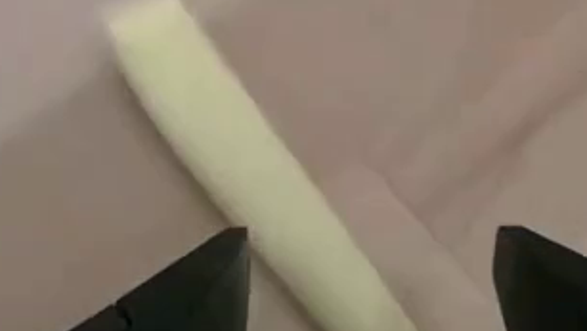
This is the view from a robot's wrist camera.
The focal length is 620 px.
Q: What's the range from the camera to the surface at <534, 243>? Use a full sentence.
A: The distance between the lens and the surface at <534, 243> is 9.6 centimeters.
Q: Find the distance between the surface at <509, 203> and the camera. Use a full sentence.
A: Seen from the camera, the surface at <509, 203> lies at a depth of 14.3 centimeters.
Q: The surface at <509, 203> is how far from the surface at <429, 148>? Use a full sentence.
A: The surface at <429, 148> and the surface at <509, 203> sit about 2.2 centimeters from each other.
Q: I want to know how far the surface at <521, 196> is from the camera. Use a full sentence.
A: The estimated depth of the surface at <521, 196> from the camera is 14.4 centimeters.
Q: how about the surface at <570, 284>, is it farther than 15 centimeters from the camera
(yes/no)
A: No.
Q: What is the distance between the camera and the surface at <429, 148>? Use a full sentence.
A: Along the camera's viewing axis, the surface at <429, 148> is 14.6 centimeters out.
